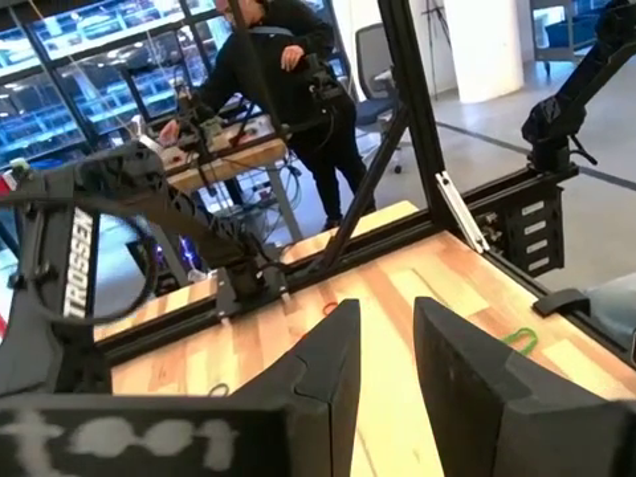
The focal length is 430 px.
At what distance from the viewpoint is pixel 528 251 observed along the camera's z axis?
32.08 inches

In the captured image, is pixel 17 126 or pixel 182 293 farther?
pixel 17 126

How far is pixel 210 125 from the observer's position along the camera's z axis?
2.128 metres

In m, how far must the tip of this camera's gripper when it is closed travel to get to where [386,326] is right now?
0.498

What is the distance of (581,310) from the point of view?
495 mm

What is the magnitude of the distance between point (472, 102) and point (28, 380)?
5345mm

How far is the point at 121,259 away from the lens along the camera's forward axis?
3.814 meters

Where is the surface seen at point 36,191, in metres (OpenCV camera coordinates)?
(-0.231, -0.039, 0.370)

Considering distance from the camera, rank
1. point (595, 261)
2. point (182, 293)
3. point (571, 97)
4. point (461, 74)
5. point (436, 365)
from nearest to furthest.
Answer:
point (436, 365) < point (571, 97) < point (182, 293) < point (595, 261) < point (461, 74)

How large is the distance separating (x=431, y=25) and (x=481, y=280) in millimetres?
5062

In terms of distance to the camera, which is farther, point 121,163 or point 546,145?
point 546,145

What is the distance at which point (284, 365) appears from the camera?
0.231 feet

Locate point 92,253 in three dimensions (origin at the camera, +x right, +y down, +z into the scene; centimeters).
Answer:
(-17.8, 1.2, 35.4)

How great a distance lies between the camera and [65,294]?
12.40 inches

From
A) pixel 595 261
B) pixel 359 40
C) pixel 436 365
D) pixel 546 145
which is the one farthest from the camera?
pixel 359 40

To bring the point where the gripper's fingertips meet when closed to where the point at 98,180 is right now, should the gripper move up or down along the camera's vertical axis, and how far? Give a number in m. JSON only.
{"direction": "up", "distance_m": 0.070}

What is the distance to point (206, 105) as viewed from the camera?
208.5 centimetres

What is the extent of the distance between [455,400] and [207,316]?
2.340 feet

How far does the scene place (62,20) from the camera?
384.2 centimetres

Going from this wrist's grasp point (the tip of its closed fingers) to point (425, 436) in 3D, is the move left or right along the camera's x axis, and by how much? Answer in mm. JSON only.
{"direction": "right", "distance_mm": 89}

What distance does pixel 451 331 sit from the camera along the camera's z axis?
0.082 m

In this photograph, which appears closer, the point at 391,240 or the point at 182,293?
the point at 391,240

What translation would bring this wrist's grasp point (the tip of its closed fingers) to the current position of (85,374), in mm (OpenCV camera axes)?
(-171, 70, 185)

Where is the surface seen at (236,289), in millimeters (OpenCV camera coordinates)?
(-136, 87, 742)

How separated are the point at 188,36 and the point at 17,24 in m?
1.388

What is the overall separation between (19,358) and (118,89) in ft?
14.294

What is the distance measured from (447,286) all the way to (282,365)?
58.9 cm
